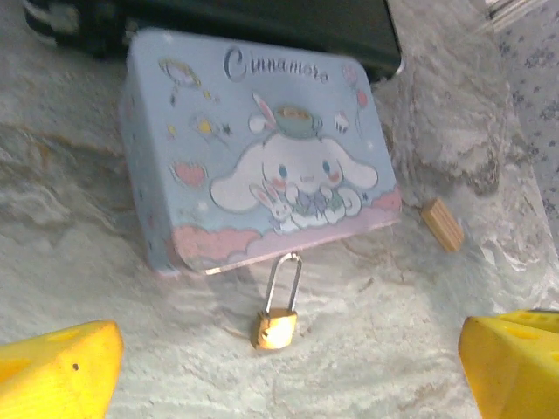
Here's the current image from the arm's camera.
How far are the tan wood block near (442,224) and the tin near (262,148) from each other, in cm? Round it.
27
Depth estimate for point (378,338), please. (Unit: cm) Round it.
32
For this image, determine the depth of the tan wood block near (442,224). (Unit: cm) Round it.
39
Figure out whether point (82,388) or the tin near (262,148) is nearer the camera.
point (82,388)
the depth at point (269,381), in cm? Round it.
25
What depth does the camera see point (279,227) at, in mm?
193
